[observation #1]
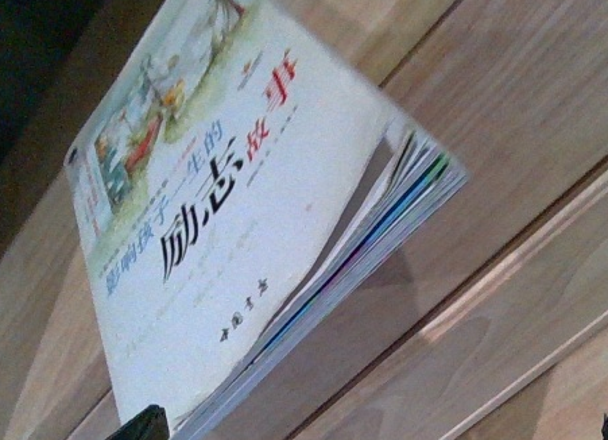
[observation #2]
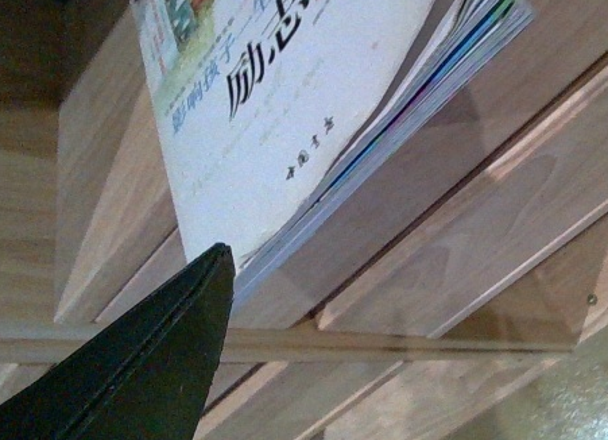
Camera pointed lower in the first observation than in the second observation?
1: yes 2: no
2
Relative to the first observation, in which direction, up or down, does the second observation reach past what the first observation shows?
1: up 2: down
2
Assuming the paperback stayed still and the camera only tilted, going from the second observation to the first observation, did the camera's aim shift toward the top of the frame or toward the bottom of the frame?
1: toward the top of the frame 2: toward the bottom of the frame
1
